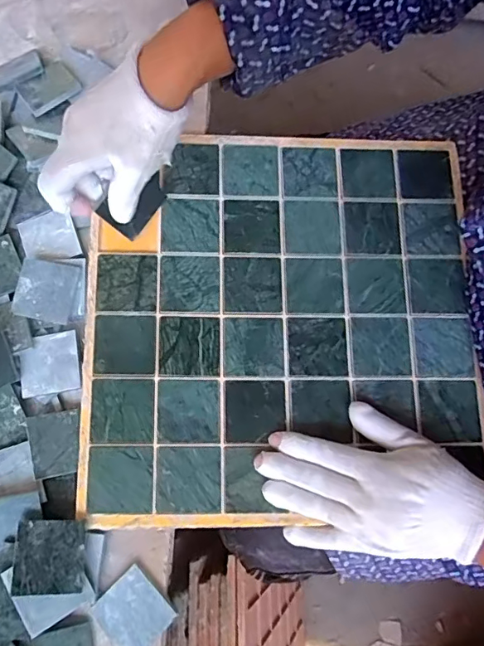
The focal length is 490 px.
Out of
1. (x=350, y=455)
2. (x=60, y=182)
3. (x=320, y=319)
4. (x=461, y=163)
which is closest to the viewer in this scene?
(x=60, y=182)

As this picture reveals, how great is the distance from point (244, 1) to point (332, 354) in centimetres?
25.3

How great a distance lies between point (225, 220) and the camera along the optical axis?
41.7 centimetres

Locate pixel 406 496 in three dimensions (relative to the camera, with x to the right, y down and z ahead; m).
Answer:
(0.114, 0.122, 0.347)

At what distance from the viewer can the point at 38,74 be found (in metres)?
0.443

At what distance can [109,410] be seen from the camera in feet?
1.229

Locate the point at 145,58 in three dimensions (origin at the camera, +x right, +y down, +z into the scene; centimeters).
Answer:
(-6.1, -16.4, 30.6)

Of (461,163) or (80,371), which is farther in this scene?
(461,163)

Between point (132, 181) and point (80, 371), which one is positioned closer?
point (132, 181)

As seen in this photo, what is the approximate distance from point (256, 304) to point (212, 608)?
1.035 ft

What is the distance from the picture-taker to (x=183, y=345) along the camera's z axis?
0.394 metres

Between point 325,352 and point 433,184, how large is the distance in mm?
182

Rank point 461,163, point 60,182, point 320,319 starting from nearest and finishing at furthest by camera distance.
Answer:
1. point 60,182
2. point 320,319
3. point 461,163

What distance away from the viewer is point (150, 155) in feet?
1.065

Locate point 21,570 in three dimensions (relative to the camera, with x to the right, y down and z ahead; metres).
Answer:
(-0.154, 0.174, 0.325)

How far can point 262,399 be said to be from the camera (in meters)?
0.393

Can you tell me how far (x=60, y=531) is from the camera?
34.4 cm

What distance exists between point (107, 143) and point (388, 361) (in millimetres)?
271

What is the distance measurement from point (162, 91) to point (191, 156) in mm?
125

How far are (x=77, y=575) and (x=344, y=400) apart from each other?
24.1cm

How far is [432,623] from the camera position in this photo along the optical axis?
2.479 ft

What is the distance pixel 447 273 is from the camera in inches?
16.95

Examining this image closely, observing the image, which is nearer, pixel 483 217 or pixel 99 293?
pixel 483 217
